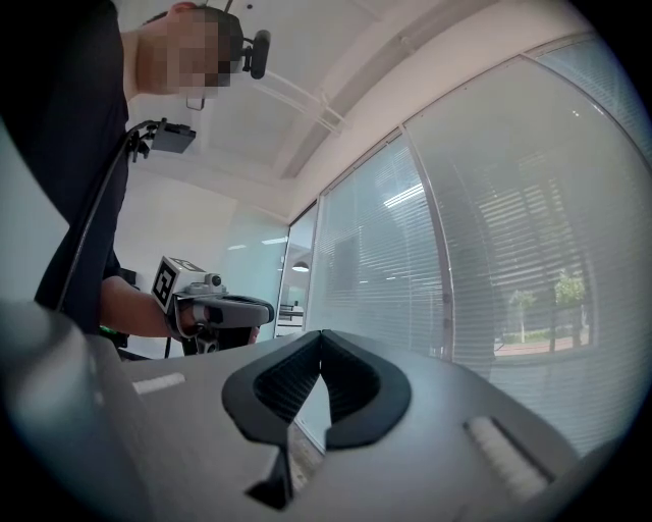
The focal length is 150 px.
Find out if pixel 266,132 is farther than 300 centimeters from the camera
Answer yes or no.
no
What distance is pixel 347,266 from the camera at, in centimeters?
about 95.4 centimeters
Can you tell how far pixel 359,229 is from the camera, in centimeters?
about 94.8 centimeters
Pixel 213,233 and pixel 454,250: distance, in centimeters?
about 200.8 centimeters
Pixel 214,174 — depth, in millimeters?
about 1682 millimeters
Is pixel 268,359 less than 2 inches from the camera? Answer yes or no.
no
